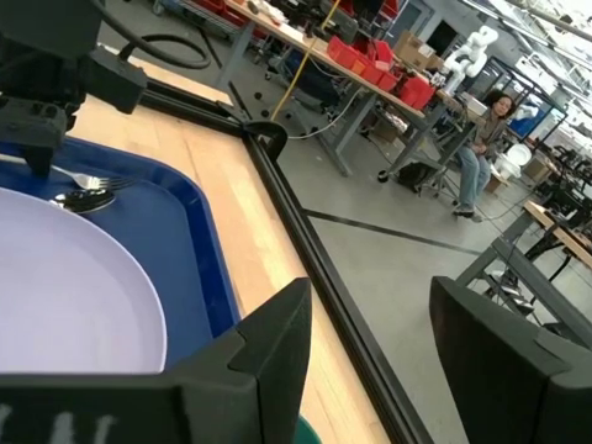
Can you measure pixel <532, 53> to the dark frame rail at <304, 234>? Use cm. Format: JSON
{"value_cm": 532}

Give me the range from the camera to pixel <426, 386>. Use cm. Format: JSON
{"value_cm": 185}

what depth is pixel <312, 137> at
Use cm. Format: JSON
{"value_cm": 364}

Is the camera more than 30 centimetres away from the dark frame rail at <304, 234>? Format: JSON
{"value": true}

